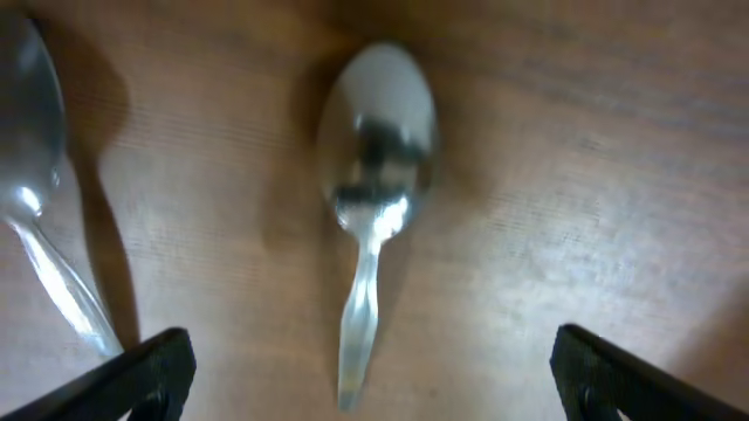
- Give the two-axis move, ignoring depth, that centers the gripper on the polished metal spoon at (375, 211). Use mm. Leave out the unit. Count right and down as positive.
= +1, -35
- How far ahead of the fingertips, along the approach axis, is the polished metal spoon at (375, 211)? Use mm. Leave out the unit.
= 6
